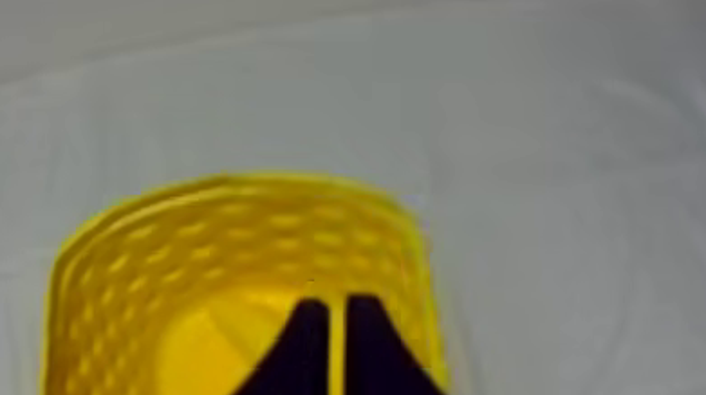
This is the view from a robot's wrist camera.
The camera is separated from the basket at (78,321) by 33.1 cm.
The camera is separated from the spot at pixel (380,150) by 49.3 cm.
The camera is separated from the spot at pixel (638,107) by 51.1 cm.
The camera is separated from the spot at pixel (436,213) by 45.9 cm.
